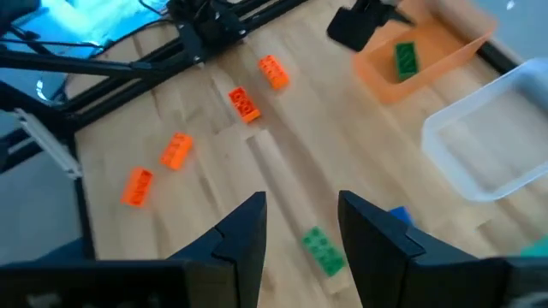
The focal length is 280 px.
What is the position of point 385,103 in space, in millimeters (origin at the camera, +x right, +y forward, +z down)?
(176, 458, -84)

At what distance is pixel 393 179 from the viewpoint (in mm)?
412

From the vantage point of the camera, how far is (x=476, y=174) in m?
0.391

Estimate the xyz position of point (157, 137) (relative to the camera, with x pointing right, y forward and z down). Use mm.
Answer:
(-235, 529, -33)

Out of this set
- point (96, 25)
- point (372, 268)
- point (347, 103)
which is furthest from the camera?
point (96, 25)

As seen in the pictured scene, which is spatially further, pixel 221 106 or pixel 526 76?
pixel 221 106

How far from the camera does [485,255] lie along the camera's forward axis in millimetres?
355

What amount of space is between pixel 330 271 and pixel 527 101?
38.6 centimetres

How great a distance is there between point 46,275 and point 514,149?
51.0cm

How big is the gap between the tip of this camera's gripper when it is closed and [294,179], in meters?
0.335

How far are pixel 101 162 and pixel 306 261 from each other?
0.432 meters

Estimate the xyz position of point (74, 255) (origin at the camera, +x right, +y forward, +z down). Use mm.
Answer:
(-358, 477, 176)

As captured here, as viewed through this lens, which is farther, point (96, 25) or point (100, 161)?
point (96, 25)

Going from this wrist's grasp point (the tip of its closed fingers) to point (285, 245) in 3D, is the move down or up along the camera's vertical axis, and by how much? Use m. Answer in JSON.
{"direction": "down", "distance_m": 0.116}

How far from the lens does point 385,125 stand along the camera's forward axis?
445 mm

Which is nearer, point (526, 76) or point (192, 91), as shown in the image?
point (526, 76)

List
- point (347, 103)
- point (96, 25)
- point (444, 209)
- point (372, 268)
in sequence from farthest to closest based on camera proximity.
1. point (96, 25)
2. point (347, 103)
3. point (444, 209)
4. point (372, 268)

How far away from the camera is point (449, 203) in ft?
1.265

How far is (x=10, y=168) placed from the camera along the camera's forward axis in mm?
579

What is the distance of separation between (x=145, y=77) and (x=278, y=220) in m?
0.387

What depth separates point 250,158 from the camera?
18.57 inches

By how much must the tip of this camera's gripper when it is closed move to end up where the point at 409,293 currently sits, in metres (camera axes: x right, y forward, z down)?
(0.017, -0.051, 0.011)

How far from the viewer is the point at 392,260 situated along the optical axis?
64 millimetres

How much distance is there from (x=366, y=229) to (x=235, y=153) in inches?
16.35

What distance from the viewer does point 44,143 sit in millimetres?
507

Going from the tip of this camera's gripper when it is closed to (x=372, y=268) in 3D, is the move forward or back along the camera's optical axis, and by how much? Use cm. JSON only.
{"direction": "back", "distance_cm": 3.4}

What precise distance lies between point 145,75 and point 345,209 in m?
0.558
